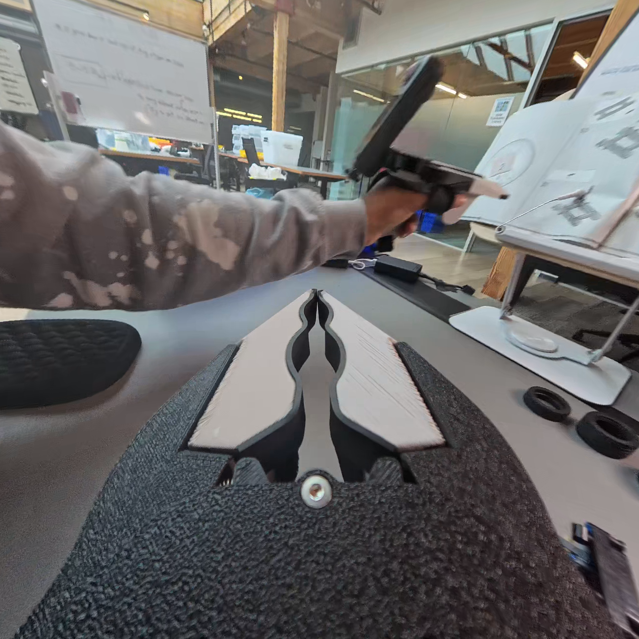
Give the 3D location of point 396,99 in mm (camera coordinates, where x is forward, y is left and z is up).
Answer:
(282, -81, 232)

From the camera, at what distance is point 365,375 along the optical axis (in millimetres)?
83

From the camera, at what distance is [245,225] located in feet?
0.93

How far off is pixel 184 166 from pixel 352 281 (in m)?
2.80

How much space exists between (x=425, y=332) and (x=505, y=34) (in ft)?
15.44

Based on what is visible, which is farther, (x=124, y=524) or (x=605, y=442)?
(x=605, y=442)

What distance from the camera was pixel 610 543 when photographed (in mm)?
158

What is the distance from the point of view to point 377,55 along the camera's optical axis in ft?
14.60

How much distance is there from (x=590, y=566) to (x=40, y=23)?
2.74 meters

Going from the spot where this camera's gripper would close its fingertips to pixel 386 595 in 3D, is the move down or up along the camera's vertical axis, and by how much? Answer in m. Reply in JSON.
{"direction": "down", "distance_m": 0.056}

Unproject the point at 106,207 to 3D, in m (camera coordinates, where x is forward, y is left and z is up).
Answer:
(0.239, 0.191, 0.100)

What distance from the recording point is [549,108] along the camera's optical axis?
16.00 inches

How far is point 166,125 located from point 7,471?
246.6 centimetres

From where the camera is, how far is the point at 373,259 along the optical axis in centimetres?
69.2

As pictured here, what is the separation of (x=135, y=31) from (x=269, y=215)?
7.859 feet

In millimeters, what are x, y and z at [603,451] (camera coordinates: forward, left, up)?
(271, -286, -133)

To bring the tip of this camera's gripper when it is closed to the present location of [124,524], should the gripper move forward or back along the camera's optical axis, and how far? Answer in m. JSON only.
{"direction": "back", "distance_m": 0.102}

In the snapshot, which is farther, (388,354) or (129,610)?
(388,354)

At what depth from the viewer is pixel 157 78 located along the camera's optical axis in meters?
1.79

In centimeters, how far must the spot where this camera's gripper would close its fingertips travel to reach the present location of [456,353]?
32.6

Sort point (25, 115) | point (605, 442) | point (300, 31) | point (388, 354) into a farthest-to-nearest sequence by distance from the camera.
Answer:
1. point (300, 31)
2. point (25, 115)
3. point (605, 442)
4. point (388, 354)

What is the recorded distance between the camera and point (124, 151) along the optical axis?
227.7 centimetres

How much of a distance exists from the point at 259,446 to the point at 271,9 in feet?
21.45

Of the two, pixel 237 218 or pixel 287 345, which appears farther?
pixel 237 218

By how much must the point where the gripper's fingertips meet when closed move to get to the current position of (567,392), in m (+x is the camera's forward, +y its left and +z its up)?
(0.197, -0.323, -0.110)

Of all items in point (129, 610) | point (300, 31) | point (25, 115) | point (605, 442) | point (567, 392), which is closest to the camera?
point (129, 610)

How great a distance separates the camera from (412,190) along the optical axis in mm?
321
